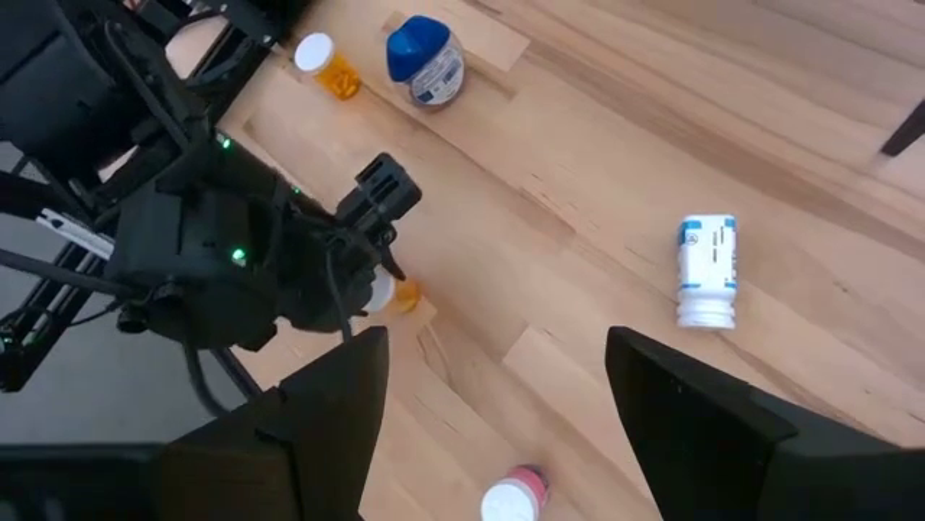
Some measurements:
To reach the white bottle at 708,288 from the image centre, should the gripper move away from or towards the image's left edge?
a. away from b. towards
a. away from
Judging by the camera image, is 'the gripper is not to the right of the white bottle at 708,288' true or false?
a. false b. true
b. true
